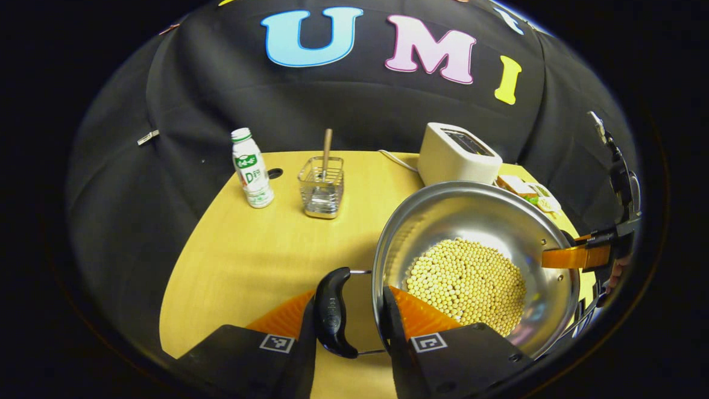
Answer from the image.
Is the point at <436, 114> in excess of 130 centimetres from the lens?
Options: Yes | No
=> No
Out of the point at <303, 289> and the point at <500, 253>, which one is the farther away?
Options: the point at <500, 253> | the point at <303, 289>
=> the point at <303, 289>
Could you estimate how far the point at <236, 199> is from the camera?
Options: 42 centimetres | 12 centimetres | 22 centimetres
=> 42 centimetres
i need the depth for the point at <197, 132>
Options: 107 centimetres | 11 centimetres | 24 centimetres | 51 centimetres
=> 51 centimetres
